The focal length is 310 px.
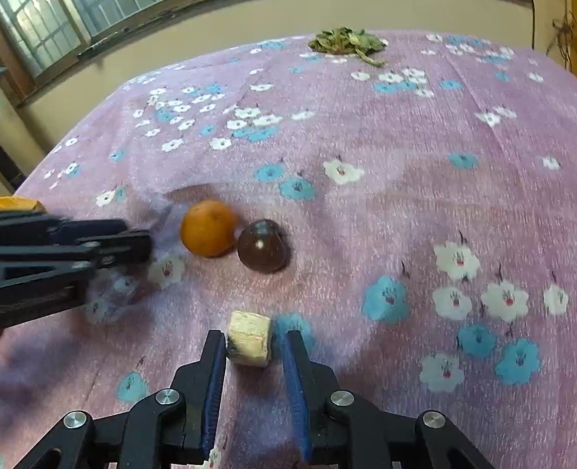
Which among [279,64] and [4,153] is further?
[4,153]

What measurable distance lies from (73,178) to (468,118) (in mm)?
440

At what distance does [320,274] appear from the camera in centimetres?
15.1

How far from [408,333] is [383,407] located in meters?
0.035

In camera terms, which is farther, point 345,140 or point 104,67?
point 104,67

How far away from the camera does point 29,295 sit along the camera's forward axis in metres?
0.082

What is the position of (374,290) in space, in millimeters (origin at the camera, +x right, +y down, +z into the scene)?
(40, 25, 137)

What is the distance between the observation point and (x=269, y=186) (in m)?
0.196

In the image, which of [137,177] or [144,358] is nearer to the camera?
[144,358]

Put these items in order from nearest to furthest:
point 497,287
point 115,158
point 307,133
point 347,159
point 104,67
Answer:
point 497,287, point 347,159, point 307,133, point 115,158, point 104,67

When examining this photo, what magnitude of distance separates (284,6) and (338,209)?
1100 mm

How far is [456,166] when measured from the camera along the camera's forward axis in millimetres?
185

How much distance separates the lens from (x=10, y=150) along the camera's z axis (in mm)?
1188

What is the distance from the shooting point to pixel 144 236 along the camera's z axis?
17.0 cm

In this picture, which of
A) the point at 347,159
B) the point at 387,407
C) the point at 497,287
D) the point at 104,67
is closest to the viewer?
the point at 387,407

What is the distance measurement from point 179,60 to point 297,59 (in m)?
1.009

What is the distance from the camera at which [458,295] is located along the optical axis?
13.0cm

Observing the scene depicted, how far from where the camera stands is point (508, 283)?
4.97 inches

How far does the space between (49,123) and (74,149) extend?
64.44 inches

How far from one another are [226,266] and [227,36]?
119.2 centimetres

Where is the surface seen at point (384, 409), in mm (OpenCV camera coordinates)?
(41, 69, 105)

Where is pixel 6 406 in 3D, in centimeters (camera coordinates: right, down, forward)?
(-20.1, 12.2, 12.2)

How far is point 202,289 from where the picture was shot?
6.25 inches
